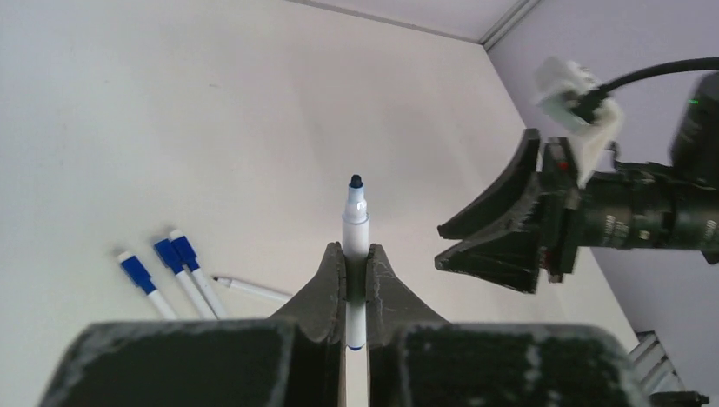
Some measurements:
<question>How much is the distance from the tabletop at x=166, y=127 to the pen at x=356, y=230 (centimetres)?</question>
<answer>35.3 cm</answer>
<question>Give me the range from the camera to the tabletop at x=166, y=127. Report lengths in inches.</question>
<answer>15.4 in</answer>
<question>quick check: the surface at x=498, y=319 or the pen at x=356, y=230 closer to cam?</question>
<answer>the pen at x=356, y=230</answer>
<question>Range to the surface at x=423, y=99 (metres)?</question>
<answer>0.658 m</answer>
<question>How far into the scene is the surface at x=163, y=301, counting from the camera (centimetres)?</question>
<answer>31.8 cm</answer>
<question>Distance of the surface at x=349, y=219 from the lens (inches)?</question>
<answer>4.5 in</answer>
